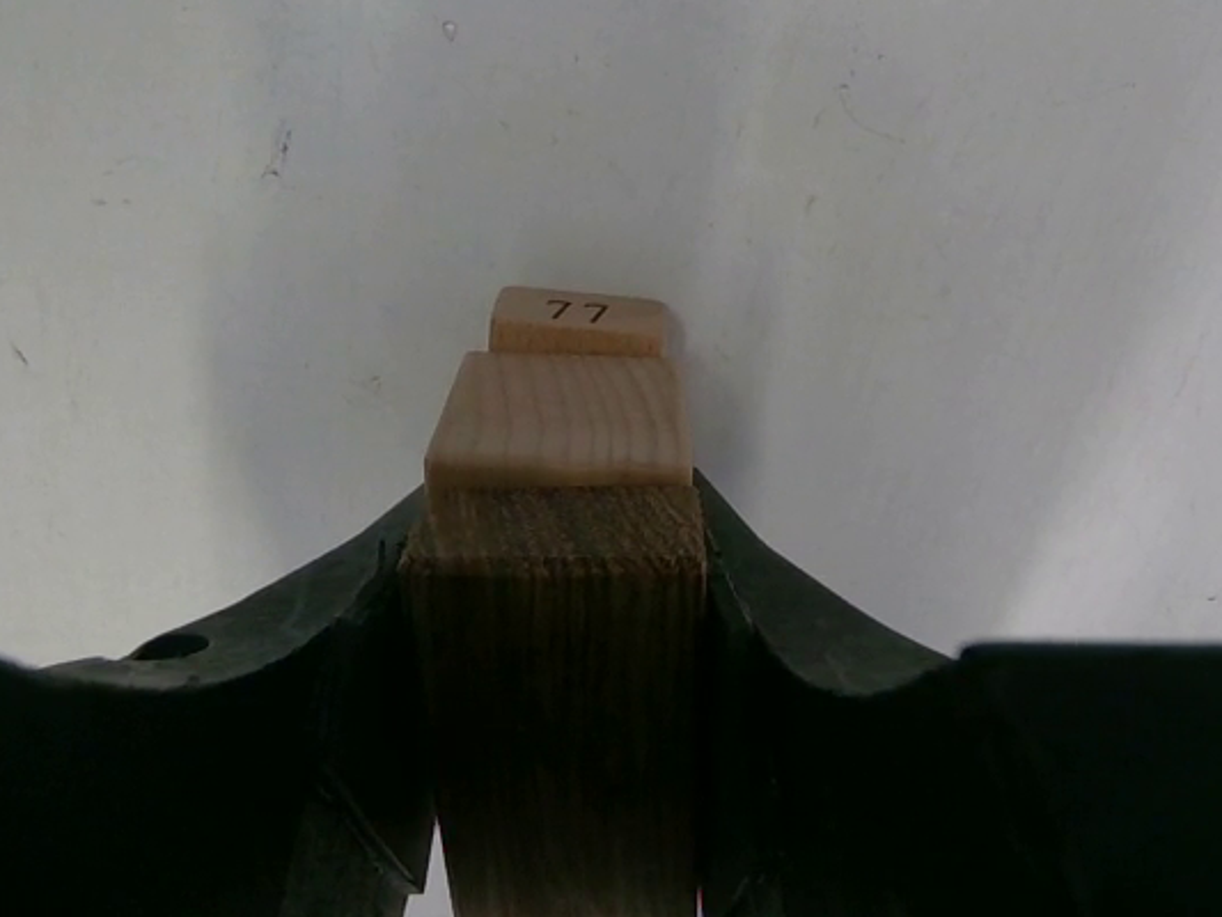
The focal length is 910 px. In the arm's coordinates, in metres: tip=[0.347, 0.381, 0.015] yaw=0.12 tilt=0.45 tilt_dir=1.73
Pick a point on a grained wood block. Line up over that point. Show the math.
Grained wood block: pixel (558, 746)
Going straight down, the gripper lands at: (570, 483)
Gap right in the image: about 0.002 m
Gap up in the image: about 0.006 m (measured in the arm's xy plane; from this camera angle, the point appears below the landing spot)
Image right, in the arm's axes = (cos(yaw), sin(yaw)) = (cos(0.12), sin(0.12)) = (0.993, 0.120)
Image up, in the arm's axes = (-sin(yaw), cos(yaw)) = (-0.120, 0.993)
Move = gap right * image right + gap up * image up = 0.002 * (0.993, 0.120) + 0.006 * (-0.120, 0.993) = (0.001, 0.006) m
Goal = tip + move = (0.347, 0.381) + (0.001, 0.006) = (0.348, 0.387) m
Distance to move = sqrt(0.001^2 + 0.006^2) = 0.006 m
Lined up already (within 0.02 m)? 0.006 < 0.02, so yes
